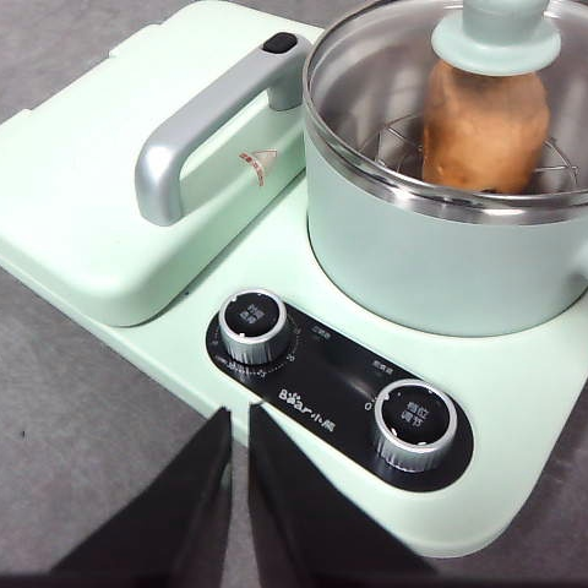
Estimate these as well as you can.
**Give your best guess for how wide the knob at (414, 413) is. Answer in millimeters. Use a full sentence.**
The knob at (414, 413) has a width of 32 millimeters.

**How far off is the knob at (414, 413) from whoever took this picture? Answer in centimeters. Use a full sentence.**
The knob at (414, 413) is at a depth of 22.8 centimeters.

